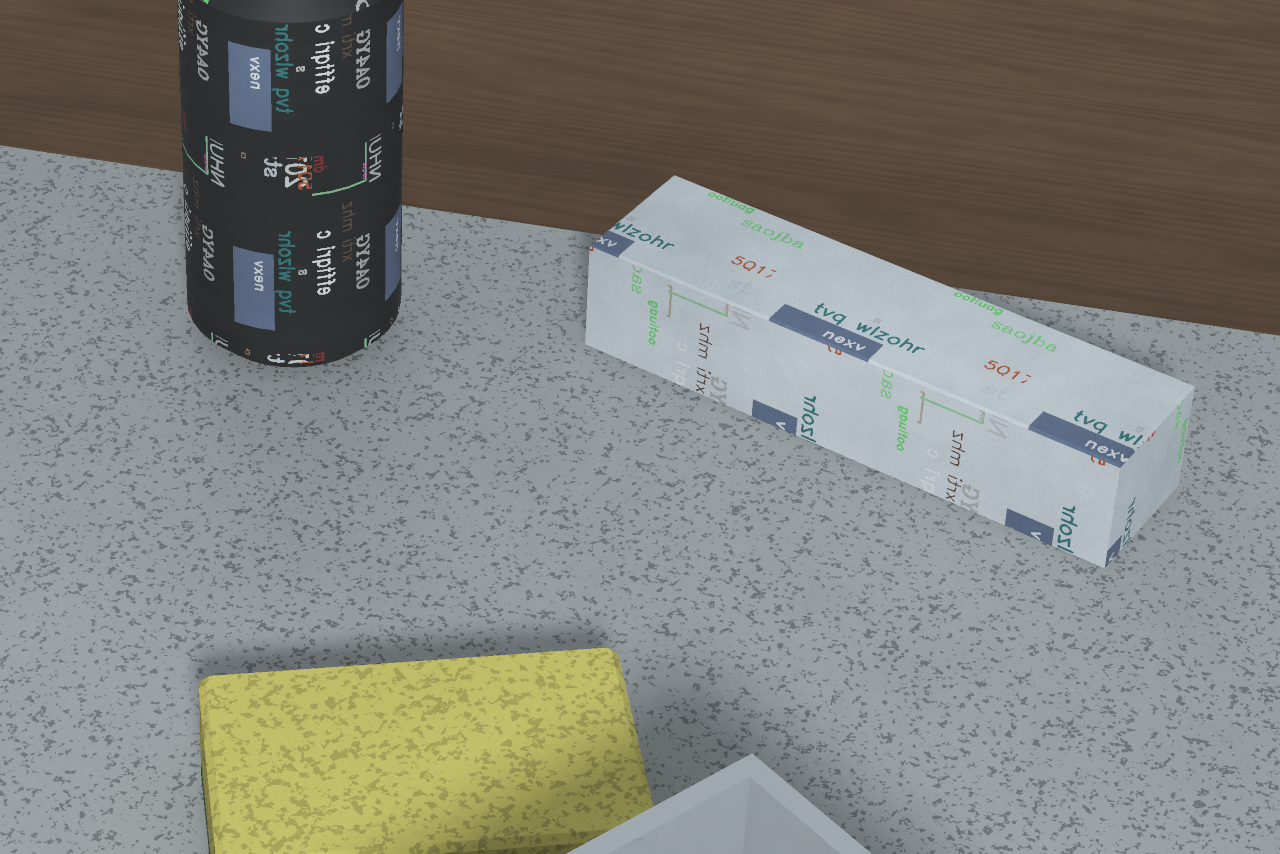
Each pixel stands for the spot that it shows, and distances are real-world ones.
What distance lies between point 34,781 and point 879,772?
0.747 feet

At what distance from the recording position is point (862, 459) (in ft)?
3.810

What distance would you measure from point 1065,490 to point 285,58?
0.256 meters

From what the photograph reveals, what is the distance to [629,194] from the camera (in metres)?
2.550

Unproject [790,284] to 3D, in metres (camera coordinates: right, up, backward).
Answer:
(0.045, 0.043, -1.168)

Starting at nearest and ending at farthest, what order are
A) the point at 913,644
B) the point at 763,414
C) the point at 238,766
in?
the point at 238,766
the point at 913,644
the point at 763,414

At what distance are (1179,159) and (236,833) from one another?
1721mm

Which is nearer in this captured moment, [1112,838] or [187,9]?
[1112,838]

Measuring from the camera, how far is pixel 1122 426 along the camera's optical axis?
3.674 feet

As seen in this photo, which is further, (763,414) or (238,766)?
(763,414)

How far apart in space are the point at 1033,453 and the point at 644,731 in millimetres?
146

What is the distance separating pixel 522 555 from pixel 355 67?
14.9 cm

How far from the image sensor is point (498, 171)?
2564 millimetres

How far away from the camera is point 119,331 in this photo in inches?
47.19

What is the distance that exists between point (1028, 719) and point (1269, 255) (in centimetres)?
149.4

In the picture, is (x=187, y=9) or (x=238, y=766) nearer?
(x=238, y=766)

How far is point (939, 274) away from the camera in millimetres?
2495

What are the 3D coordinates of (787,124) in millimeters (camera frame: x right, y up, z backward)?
(99, 204, -2624)

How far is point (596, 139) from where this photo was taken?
2.599m

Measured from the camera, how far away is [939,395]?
113.1 cm

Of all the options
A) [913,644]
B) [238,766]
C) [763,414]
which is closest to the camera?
[238,766]

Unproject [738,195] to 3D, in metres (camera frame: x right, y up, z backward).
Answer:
(0.065, 0.152, -2.555)

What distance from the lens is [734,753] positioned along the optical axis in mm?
1061
